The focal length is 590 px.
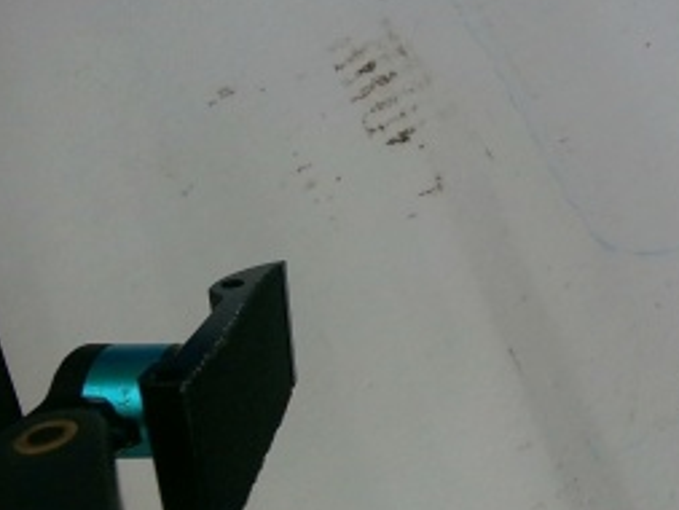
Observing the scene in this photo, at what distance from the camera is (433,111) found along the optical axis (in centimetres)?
30.9

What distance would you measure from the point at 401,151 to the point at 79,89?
0.623 feet

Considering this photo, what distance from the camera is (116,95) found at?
352mm

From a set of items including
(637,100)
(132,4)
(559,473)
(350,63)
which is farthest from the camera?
(132,4)

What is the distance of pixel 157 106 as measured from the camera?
0.345 m

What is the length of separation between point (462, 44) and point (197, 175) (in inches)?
6.34

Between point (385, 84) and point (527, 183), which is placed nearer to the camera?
point (527, 183)

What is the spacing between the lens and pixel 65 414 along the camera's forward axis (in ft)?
0.229

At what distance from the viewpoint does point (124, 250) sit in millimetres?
331

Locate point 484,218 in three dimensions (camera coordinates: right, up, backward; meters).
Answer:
(0.074, 0.019, -0.292)

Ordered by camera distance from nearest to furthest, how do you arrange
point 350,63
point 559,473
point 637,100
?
point 559,473 → point 637,100 → point 350,63

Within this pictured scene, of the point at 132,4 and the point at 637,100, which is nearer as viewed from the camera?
the point at 637,100

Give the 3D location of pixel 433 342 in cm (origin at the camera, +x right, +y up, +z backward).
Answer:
(4.7, -4.3, -28.5)

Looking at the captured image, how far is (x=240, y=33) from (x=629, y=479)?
0.312 m

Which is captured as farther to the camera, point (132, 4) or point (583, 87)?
point (132, 4)

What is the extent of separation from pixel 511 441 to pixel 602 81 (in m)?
0.192

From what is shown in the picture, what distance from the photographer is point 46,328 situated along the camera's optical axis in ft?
1.086

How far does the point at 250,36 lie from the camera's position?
0.342 metres

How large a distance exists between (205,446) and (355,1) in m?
0.310

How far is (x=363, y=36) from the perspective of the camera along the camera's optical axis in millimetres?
327

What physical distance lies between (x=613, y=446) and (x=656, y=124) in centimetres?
16.4

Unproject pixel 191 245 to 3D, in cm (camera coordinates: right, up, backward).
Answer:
(-7.6, 0.5, -32.3)

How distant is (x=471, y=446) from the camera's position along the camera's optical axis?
0.891 ft
